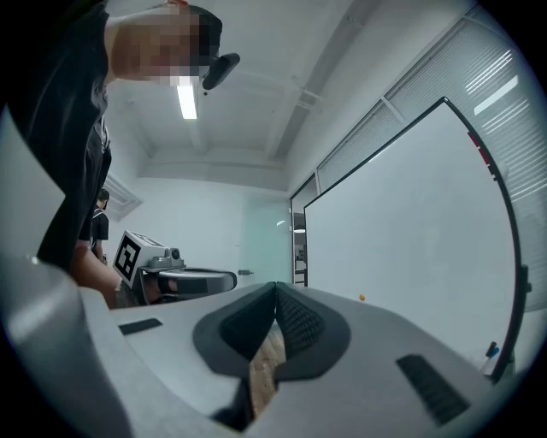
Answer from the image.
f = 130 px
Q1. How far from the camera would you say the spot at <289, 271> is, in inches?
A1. I'd estimate 86.8in.

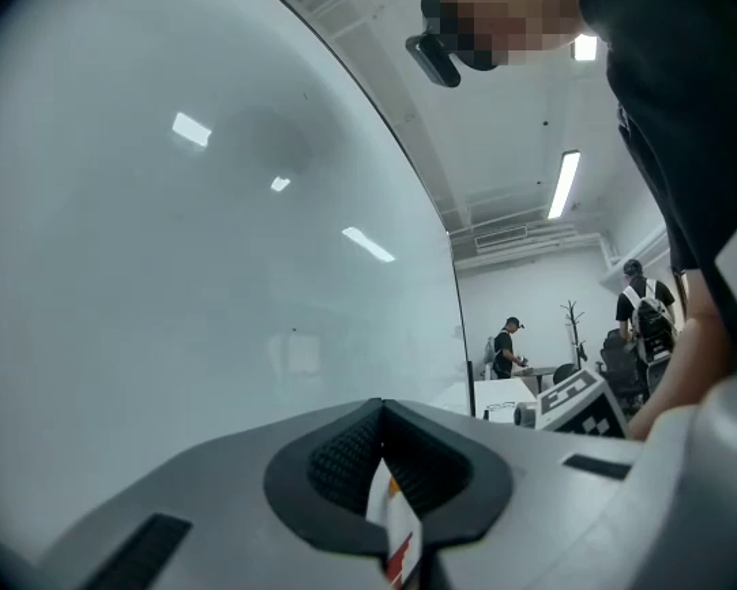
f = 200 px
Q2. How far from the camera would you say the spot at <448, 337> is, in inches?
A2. I'd estimate 21.4in.

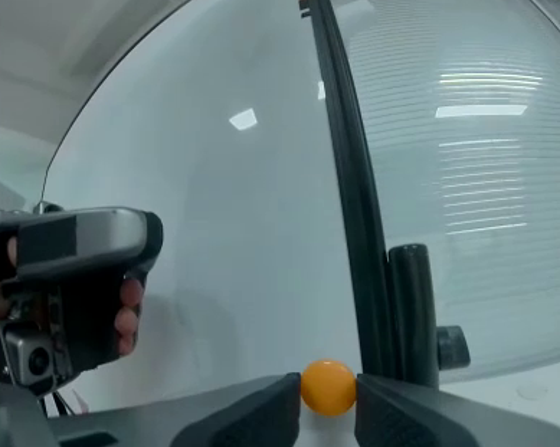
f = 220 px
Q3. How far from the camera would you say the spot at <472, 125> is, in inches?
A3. I'd estimate 15.8in.

